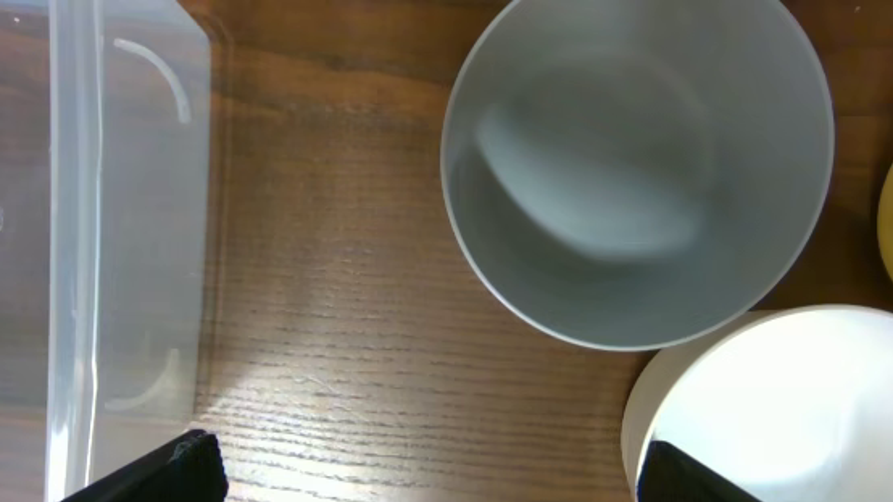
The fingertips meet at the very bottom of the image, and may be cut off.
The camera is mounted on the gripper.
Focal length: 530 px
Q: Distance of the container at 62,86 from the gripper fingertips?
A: 20.8 centimetres.
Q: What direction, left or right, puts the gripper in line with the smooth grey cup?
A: Right.
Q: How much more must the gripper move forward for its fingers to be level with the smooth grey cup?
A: 13.6 centimetres.
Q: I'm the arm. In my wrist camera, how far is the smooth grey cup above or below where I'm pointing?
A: Up 3.4 centimetres.
